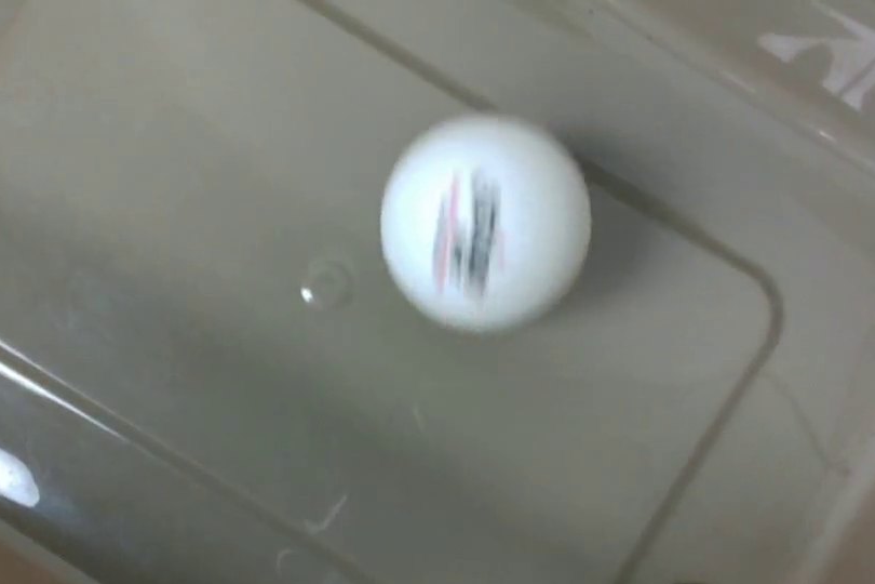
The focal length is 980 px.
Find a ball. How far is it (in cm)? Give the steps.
Location: (487, 203)
Endpoints: (485, 115), (485, 331)
Size in pixels = 331 - 115 = 216 px
True size ≈ 3.8 cm
Depth = focal length × true size / size in pixels = 980 × 3.8 / 216 = 17.2 cm
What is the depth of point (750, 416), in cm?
21.0
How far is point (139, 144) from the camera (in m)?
0.211
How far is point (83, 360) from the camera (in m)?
0.212
